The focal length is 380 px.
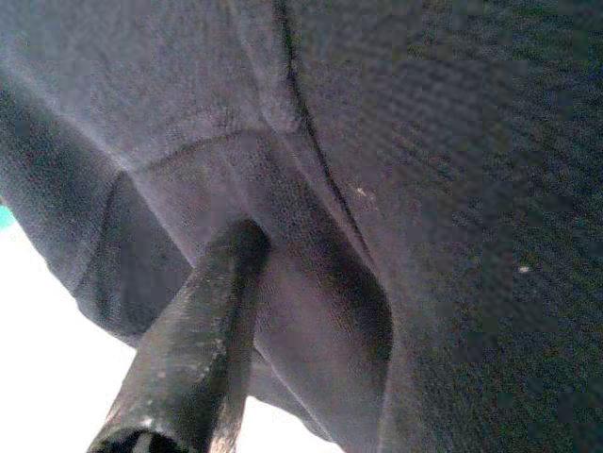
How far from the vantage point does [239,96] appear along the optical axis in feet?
0.22

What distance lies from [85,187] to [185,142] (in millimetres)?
53

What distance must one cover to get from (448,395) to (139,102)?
3.21 inches

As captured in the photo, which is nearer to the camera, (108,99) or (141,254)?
(108,99)

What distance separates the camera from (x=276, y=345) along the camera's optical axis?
0.432 feet

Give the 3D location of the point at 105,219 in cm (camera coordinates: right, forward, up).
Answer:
(-6.4, 12.3, 0.3)

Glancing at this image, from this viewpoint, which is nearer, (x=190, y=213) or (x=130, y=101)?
(x=130, y=101)

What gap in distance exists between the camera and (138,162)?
0.313 feet

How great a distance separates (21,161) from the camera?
10.7cm

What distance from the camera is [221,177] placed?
8.9cm

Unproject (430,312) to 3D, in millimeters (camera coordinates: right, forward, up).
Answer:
(21, 63, -14)

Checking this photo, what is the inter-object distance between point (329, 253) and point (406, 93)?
0.04m

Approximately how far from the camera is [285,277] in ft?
0.35

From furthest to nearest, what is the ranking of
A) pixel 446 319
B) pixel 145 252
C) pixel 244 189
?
pixel 145 252, pixel 244 189, pixel 446 319

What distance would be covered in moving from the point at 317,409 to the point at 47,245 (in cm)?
11.1

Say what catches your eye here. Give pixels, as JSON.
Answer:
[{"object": "black garment", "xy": [424, 188]}]

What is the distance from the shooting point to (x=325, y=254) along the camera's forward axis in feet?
0.31

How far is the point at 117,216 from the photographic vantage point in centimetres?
12.4
